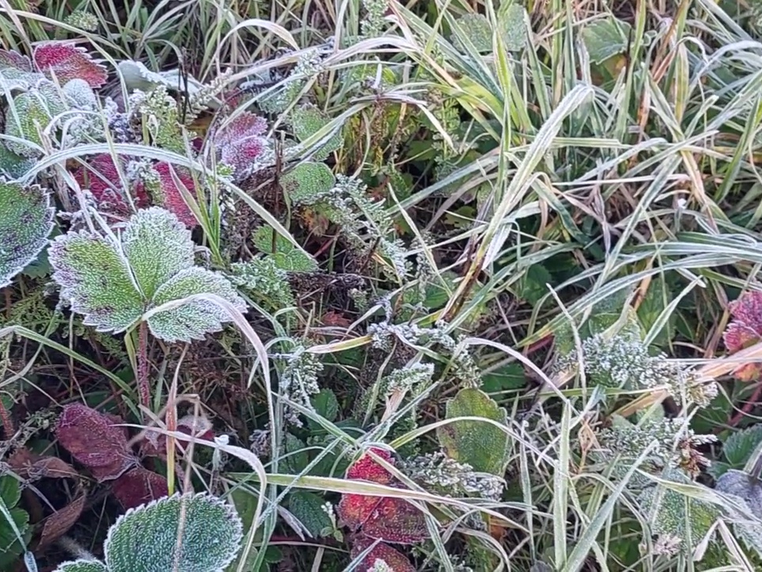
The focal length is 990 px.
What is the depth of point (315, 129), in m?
0.449
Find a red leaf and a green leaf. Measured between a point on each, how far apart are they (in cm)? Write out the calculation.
Red leaf: pixel (381, 508), depth ~ 36.5 cm
Green leaf: pixel (146, 268), depth ~ 35.2 cm
Difference in the image plane ~ 12.2 cm
Depth difference = 36.5 - 35.2 = 1.3 cm
Total distance = sqrt(difference in the image plane**2 + depth difference**2) = sqrt(12.2**2 + 1.3**2) = 12.3 cm
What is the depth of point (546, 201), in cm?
44.9
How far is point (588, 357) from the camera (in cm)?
40.6
